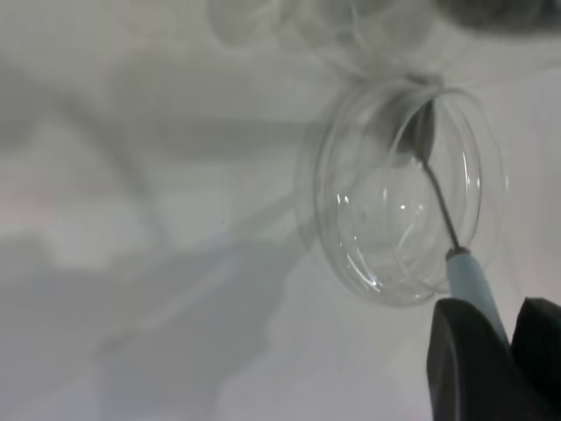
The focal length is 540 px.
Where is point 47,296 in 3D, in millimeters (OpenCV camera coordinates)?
(-62, 21, 142)

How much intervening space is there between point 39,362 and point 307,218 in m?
0.096

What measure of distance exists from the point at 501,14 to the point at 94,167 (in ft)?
0.669

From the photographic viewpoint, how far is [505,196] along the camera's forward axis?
0.268 meters

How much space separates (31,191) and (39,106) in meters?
0.021

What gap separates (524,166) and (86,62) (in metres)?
0.221

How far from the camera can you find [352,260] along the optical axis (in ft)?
0.684

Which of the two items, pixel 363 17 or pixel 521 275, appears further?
pixel 521 275

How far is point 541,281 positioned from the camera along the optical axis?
0.296 metres

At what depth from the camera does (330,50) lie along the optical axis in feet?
0.629

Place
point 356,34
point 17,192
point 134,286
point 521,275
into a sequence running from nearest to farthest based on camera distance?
point 17,192
point 134,286
point 356,34
point 521,275

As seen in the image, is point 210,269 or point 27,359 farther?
point 210,269

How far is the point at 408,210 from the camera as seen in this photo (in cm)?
22.5

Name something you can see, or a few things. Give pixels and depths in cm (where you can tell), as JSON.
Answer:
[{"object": "blue spoon", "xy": [468, 279]}, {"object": "cup lid", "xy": [351, 255], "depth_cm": 20.8}]

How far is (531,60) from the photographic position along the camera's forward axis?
10.77 inches

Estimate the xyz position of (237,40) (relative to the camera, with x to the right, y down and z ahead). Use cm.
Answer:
(-1.5, -5.5, 16.9)

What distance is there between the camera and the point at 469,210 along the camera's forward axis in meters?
0.251

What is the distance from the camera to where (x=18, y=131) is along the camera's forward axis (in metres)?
0.134
